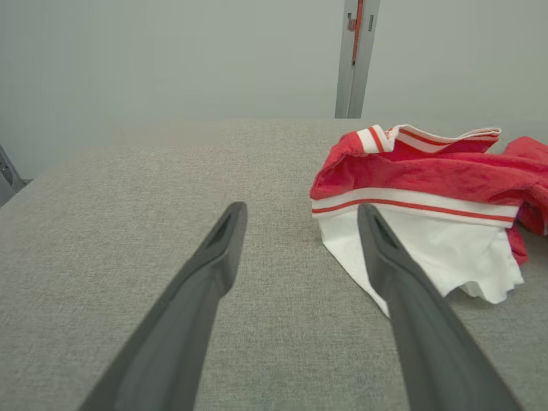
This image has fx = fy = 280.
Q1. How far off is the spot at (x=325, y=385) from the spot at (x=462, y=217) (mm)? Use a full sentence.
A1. The spot at (x=462, y=217) and the spot at (x=325, y=385) sit about 149 millimetres from each other.

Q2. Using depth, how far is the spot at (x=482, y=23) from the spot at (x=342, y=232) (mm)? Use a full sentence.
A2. A straight line from the spot at (x=482, y=23) to the spot at (x=342, y=232) would be 754 millimetres long.

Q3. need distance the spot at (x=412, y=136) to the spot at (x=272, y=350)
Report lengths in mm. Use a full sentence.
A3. The distance from the spot at (x=412, y=136) to the spot at (x=272, y=350) is 178 millimetres.

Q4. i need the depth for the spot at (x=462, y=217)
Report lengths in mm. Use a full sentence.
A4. The distance from the camera to the spot at (x=462, y=217) comes out to 196 millimetres.

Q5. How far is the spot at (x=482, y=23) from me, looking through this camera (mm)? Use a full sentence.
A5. In this image, the depth of the spot at (x=482, y=23) is roughly 611 millimetres.

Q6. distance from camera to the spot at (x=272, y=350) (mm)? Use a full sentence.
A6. From the viewpoint of this photo, the spot at (x=272, y=350) is 171 millimetres away.

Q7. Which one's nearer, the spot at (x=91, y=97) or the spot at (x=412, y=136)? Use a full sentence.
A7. Measured from the camera, the closer of the spot at (x=91, y=97) and the spot at (x=412, y=136) is the spot at (x=412, y=136).

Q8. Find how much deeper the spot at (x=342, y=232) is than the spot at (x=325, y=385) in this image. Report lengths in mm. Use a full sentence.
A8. The distance from the camera to the spot at (x=342, y=232) minus the distance to the spot at (x=325, y=385) comes out to 65 millimetres.

